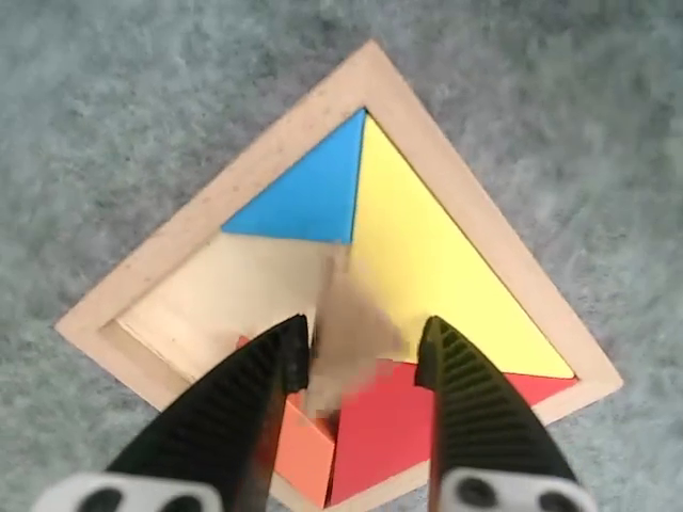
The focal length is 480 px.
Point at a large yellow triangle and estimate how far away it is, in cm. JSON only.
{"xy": [413, 258], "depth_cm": 12.5}
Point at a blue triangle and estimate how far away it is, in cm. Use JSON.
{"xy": [310, 203], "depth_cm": 11.9}
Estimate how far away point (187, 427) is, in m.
0.087
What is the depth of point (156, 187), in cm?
12.6
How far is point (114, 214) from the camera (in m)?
0.130
